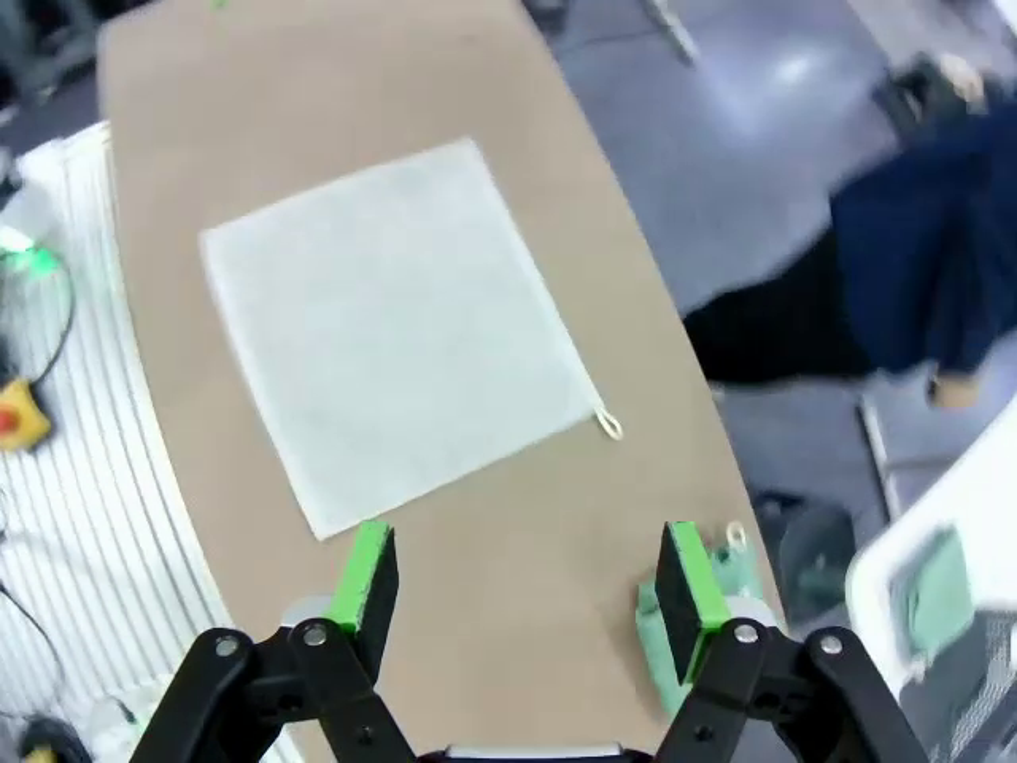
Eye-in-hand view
> Does the cream towel have a width larger than 17 in?
No.
> Let me know the depth of the cream towel.
About 23.5 in.
